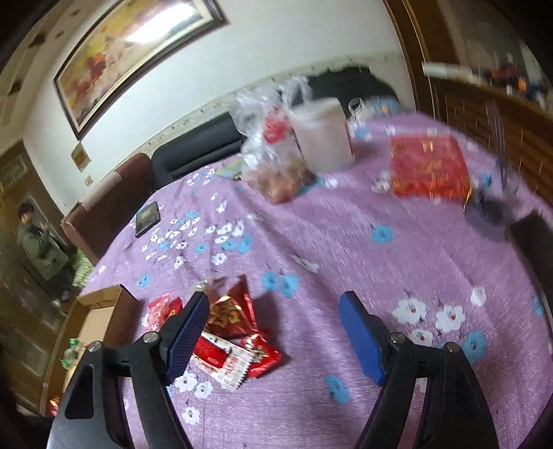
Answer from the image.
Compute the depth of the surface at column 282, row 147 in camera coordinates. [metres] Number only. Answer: 0.28
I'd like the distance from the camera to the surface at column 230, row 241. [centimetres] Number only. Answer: 27
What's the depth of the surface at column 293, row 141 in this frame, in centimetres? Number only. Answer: 28
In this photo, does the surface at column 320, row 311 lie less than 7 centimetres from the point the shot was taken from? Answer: no
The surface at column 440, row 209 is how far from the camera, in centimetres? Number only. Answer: 18
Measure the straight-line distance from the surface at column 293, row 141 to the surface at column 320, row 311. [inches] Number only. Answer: 9
